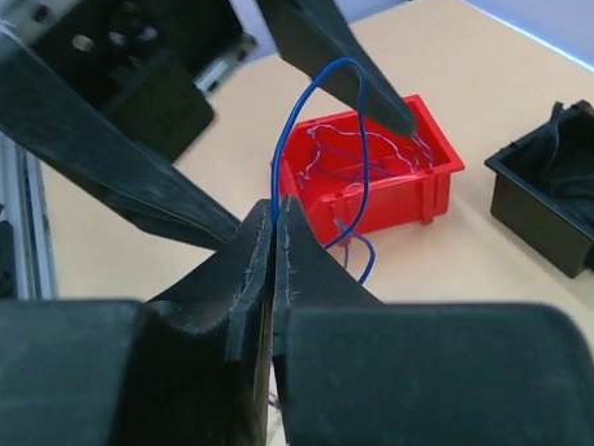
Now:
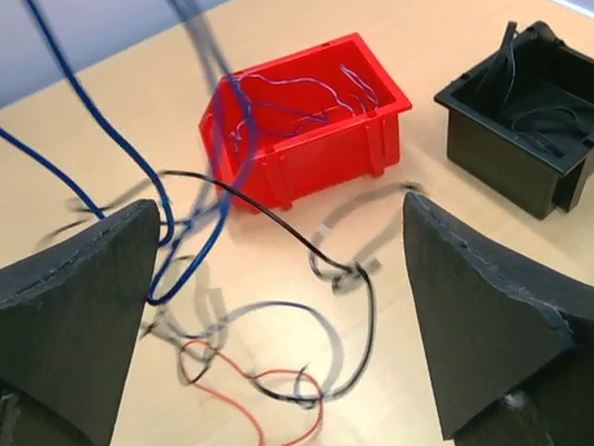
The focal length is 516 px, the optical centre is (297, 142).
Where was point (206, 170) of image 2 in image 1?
hidden
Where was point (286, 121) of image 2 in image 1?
[348, 165]
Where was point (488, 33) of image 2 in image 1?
[534, 99]
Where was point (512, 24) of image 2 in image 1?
[559, 103]
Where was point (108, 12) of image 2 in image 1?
hidden
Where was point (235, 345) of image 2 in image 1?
hidden
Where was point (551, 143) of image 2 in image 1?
[586, 214]
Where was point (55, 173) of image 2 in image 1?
hidden
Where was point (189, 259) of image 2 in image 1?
hidden
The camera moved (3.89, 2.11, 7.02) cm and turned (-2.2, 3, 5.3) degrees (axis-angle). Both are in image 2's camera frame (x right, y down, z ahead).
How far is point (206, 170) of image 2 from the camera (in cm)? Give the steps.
In image 1: hidden, so can't triangulate
Estimated depth ≈ 51.7 cm
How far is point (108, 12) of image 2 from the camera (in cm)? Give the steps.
In image 1: hidden, so can't triangulate
Estimated depth ≈ 70.8 cm
